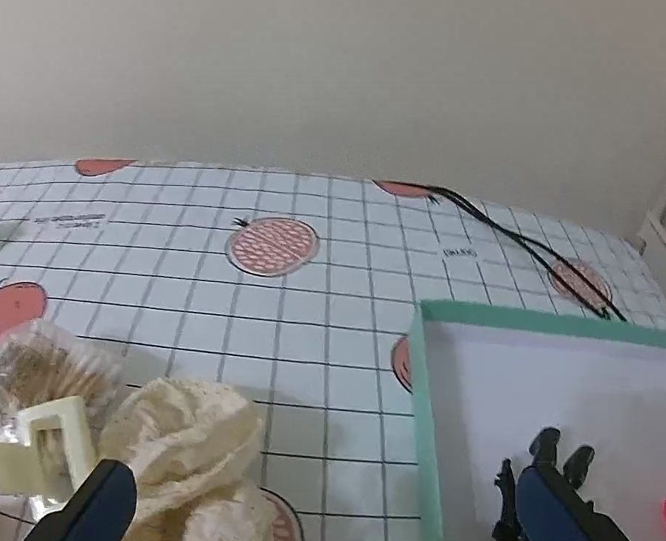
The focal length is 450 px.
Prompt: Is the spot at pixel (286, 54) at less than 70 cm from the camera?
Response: Yes

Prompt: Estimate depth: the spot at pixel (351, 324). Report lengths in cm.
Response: 27 cm

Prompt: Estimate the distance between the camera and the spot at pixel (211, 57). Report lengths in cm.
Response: 41 cm

